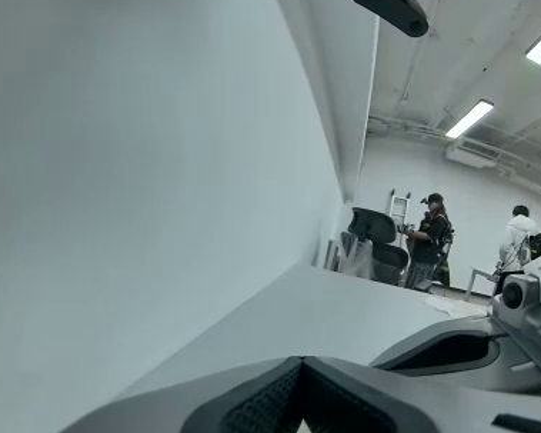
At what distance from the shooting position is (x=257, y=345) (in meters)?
0.308

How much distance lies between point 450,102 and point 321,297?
3930 millimetres

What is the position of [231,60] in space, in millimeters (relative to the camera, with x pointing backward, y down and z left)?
(-264, -206, 54)

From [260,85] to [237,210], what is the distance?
0.215m

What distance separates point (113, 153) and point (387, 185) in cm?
488.9

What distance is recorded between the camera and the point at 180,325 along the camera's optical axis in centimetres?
26.3

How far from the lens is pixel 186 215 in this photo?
25.4 cm

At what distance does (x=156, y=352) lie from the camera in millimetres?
219

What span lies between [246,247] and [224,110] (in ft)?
0.822

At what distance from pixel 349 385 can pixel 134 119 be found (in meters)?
0.231

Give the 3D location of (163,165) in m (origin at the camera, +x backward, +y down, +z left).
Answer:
(-0.209, -0.053, 0.106)

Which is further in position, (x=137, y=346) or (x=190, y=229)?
(x=190, y=229)

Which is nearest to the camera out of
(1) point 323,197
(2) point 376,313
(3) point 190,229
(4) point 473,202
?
(3) point 190,229

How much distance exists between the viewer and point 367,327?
400 millimetres

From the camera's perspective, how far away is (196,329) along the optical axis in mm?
298

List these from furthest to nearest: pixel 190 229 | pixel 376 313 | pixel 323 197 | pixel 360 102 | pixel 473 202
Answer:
1. pixel 473 202
2. pixel 323 197
3. pixel 360 102
4. pixel 376 313
5. pixel 190 229

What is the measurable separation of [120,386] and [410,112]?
4613 millimetres

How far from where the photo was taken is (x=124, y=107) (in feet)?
0.512

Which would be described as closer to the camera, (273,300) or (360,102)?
(273,300)

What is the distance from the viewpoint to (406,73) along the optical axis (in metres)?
2.392

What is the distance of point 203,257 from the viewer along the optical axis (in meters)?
0.299

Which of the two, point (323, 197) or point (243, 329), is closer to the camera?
point (243, 329)

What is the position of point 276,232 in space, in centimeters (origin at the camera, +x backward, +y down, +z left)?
(-58.5, 4.2, -1.5)
